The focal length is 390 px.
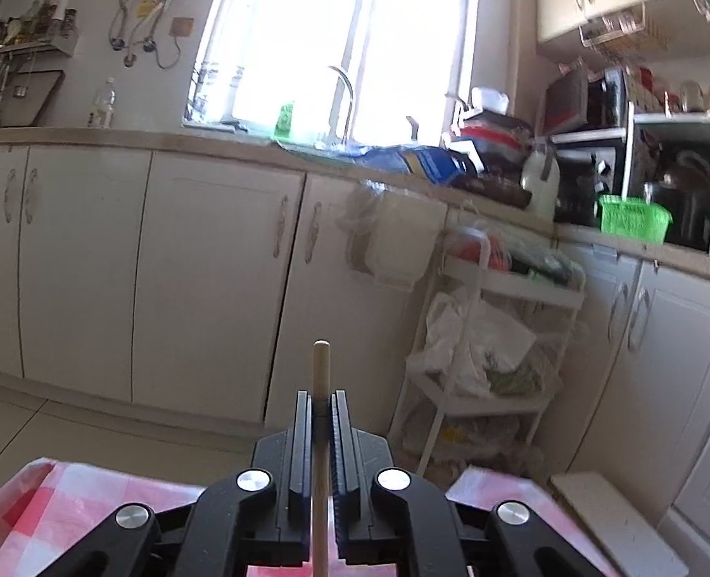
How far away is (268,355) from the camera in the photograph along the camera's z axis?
3.110 ft

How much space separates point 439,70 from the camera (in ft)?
4.94

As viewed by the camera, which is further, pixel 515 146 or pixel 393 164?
pixel 515 146

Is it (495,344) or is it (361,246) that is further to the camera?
(361,246)

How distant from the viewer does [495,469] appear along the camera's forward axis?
931 millimetres

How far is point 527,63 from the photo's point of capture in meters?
1.42

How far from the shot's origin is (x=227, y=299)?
35.27 inches

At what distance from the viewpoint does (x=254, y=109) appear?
1.38m

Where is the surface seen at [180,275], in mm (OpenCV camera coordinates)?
(-410, -33, 860)

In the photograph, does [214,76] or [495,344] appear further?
[214,76]

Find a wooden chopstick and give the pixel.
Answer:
(321,495)

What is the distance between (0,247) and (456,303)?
117.5 centimetres

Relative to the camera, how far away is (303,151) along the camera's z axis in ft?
2.82

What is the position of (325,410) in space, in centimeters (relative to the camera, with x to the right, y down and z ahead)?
(-0.9, 3.7, 11.6)

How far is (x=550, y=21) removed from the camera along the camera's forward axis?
1.28m

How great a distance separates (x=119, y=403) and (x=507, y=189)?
1.24 meters

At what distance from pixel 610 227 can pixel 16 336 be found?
1632 millimetres

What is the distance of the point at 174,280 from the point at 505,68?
1592 mm
